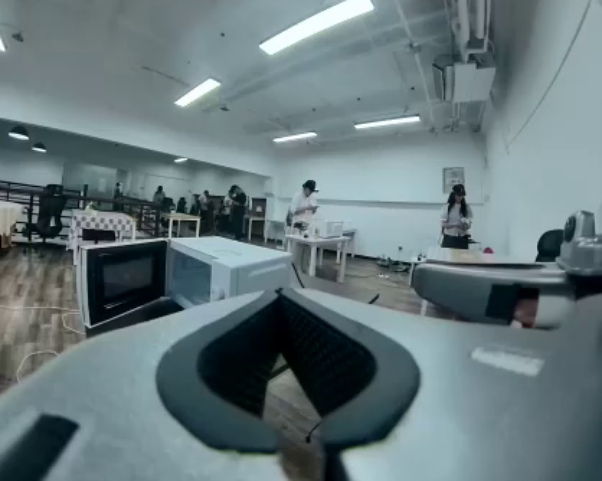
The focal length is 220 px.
Q1. 0.3 meters: is the microwave near 229,270 farther than that from the camera? (yes/no)
A1. Yes

Q2. Next, the distance between the microwave near 229,270 and the spot at 303,85.
A2. Roughly 4.02 meters

Q3. What's the length of the vector from the spot at 212,110 to the spot at 431,189?
A3. Roughly 5.31 meters

Q4. Does the camera see the spot at 176,13 from a shorter distance than the spot at 431,189? (yes/no)
A4. Yes

Q5. Does the camera see the spot at 156,252 from a shorter distance than the spot at 450,117? (yes/no)
A5. Yes

Q6. Estimate the distance between the camera and the spot at 212,110.
A6. Roughly 4.07 meters

